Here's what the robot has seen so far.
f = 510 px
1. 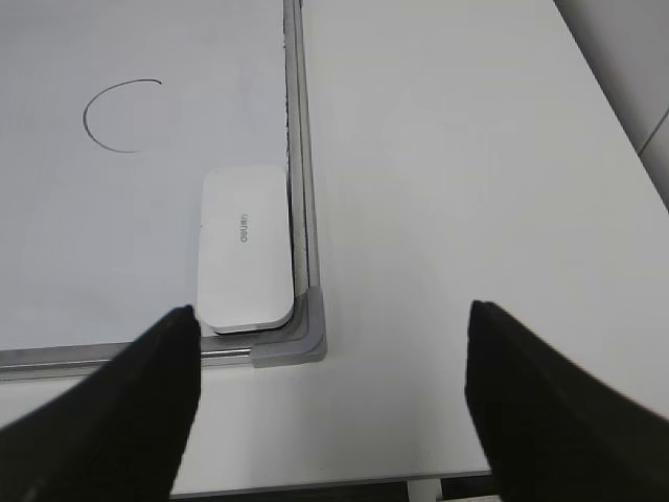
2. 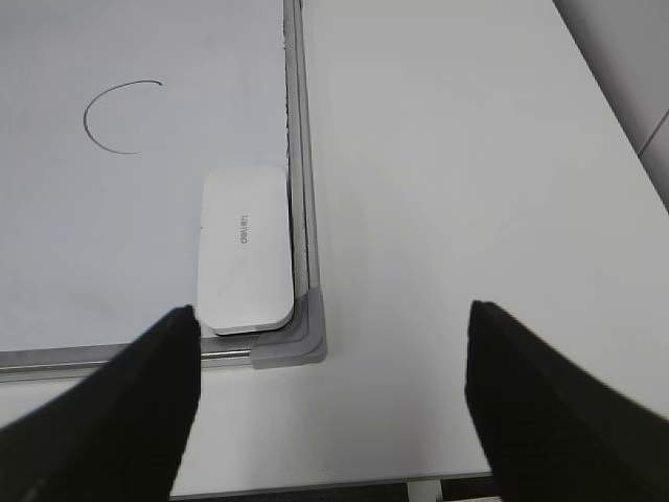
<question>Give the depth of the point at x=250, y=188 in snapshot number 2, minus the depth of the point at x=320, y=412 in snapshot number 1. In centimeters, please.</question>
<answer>6.2 cm</answer>
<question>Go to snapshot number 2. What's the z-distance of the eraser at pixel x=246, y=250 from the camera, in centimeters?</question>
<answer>33.7 cm</answer>
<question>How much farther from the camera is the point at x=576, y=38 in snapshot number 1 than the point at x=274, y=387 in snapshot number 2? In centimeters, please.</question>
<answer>22.2 cm</answer>
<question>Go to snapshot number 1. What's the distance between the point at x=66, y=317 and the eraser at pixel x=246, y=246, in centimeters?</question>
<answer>12.7 cm</answer>
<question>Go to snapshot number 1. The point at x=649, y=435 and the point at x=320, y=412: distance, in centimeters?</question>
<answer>26.0 cm</answer>
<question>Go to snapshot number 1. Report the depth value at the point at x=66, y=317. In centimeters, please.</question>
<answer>34.0 cm</answer>
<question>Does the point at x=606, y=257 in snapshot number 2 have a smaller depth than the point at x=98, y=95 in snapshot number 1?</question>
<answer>yep</answer>
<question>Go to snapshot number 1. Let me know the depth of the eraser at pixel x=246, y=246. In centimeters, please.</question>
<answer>33.9 cm</answer>
